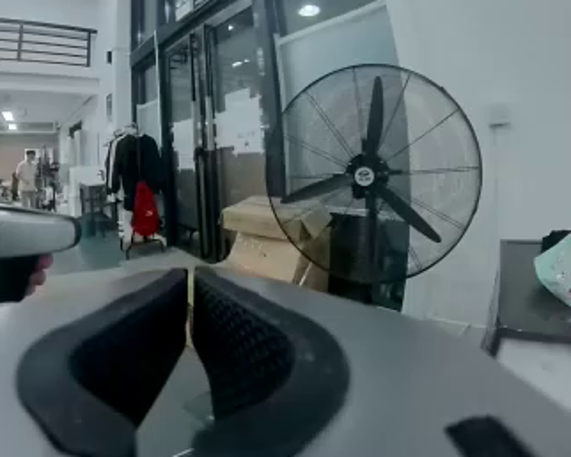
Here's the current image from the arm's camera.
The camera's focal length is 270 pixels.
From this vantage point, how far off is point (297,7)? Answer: 1.569 metres
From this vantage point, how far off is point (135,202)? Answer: 2.607 metres
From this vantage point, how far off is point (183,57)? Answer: 2.302 metres
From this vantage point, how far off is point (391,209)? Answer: 1.024 metres
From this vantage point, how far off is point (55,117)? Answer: 3.449 metres
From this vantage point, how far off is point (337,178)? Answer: 1.033 metres
